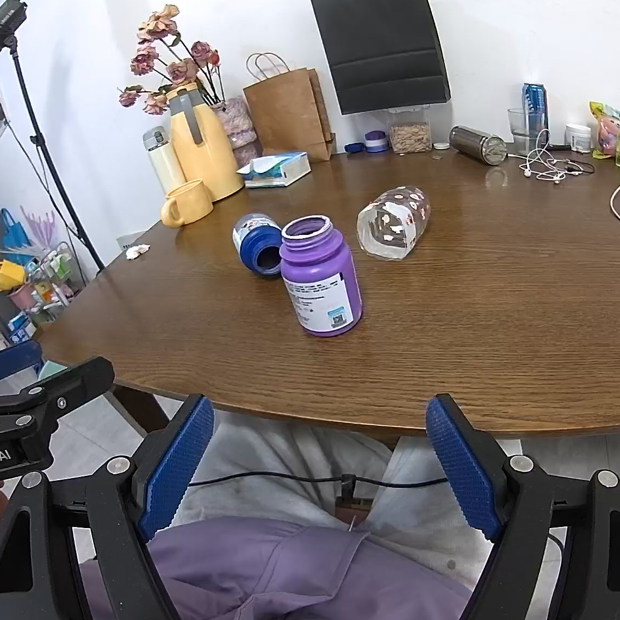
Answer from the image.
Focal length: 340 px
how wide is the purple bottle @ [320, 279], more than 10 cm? no
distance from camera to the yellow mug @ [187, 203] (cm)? Roughly 66.7 cm.
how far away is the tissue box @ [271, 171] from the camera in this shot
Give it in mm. I'd say 694 mm.
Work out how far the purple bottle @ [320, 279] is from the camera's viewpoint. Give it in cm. I'd say 26.5 cm.
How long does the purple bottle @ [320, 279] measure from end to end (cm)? I'd put the purple bottle @ [320, 279] at 10.7 cm.
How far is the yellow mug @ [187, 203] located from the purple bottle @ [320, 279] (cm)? Looks like 53.4 cm.
